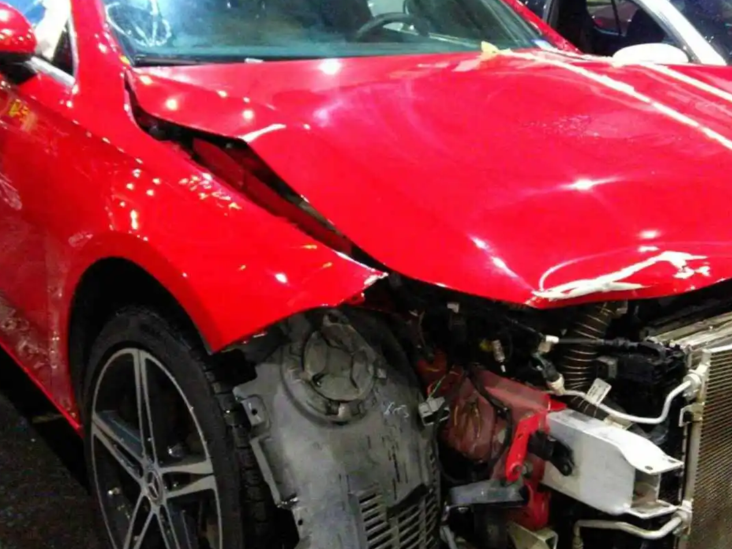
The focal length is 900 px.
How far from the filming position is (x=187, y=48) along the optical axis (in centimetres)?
202

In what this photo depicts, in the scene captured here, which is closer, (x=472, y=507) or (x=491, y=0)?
(x=472, y=507)

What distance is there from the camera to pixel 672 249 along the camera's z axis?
1.44 meters

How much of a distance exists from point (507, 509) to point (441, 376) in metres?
0.26

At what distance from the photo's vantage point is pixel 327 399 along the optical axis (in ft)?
5.02

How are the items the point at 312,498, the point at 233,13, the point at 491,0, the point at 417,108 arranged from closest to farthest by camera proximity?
the point at 312,498 < the point at 417,108 < the point at 233,13 < the point at 491,0

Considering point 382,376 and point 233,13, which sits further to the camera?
point 233,13

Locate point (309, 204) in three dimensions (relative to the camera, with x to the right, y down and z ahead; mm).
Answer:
(-94, -118, 1498)

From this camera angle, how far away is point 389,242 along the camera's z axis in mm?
1404

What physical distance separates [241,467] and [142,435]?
1.18ft

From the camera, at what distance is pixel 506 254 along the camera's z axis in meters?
1.37

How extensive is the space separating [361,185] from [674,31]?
285 cm

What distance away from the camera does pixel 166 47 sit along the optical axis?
1994mm

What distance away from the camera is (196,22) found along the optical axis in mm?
2110

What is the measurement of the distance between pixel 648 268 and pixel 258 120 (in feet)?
2.33

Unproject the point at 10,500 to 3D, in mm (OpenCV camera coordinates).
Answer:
(-902, 573, 2342)

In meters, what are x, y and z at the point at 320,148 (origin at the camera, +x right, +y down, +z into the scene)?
(-0.08, -0.22, 1.55)

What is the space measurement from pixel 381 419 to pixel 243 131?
0.55m

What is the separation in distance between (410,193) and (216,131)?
0.37 metres

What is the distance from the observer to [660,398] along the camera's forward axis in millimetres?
1479

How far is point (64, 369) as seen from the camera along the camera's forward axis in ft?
6.81

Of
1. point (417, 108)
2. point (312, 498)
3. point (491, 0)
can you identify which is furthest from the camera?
point (491, 0)
